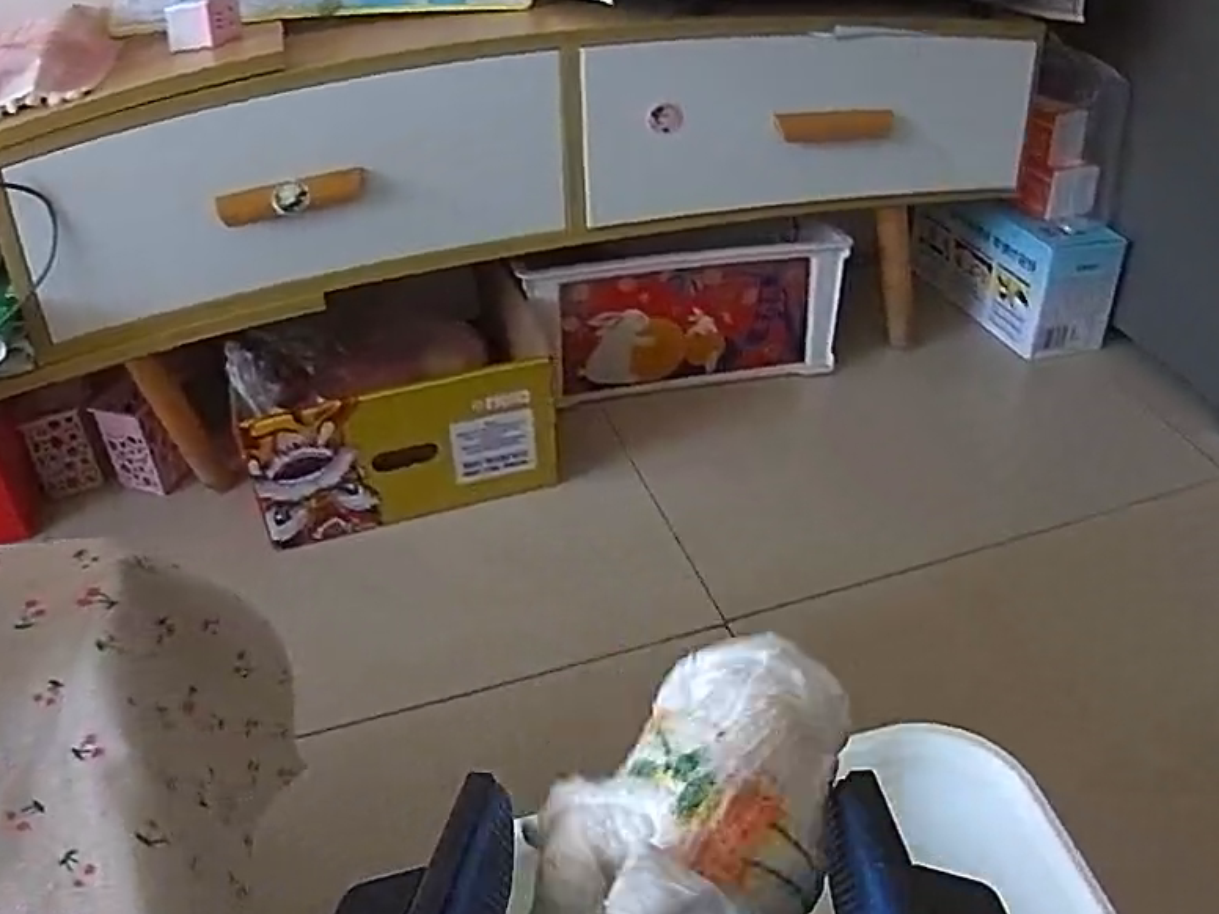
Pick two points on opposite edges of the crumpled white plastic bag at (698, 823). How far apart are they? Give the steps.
Real size ≈ 3.2 cm
Edge pixels: (547, 795), (822, 847)
Size in pixels = √((822 - 547)² + (847 - 795)²) = 280 px
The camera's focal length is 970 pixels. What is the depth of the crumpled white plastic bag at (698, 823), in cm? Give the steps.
Depth = focal length · real size / size in pixels = 970 · 3.2 / 280 = 11.1 cm
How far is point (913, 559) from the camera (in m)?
0.821
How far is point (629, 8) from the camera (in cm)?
74.9
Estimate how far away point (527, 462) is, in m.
0.859
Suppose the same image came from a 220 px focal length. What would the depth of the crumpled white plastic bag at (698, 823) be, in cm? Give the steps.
Depth = focal length · real size / size in pixels = 220 · 3.2 / 280 = 2.5 cm
